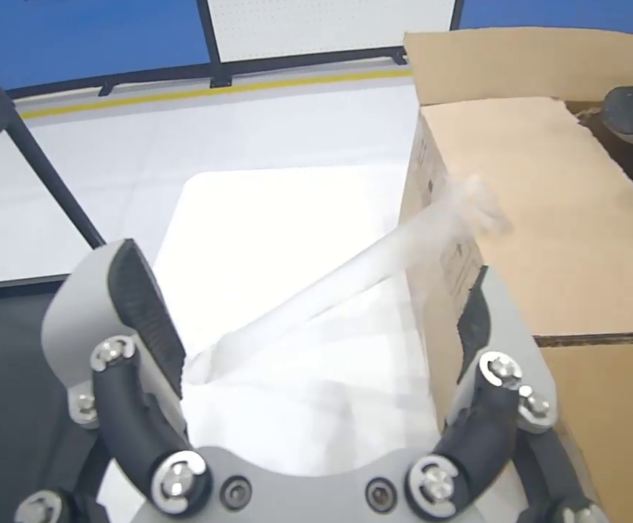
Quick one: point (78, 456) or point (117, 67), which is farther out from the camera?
Point (117, 67)
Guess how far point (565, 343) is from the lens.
16.3cm
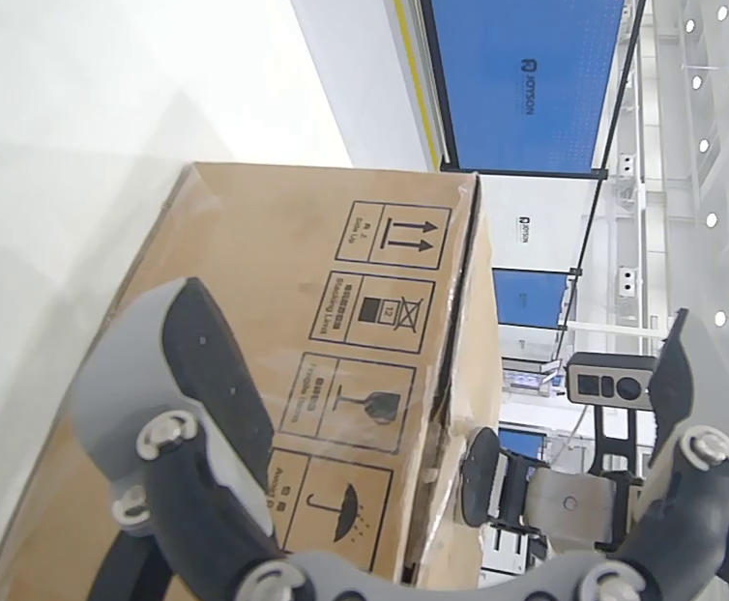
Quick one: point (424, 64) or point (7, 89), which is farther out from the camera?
Point (424, 64)
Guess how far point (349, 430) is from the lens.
17.9cm
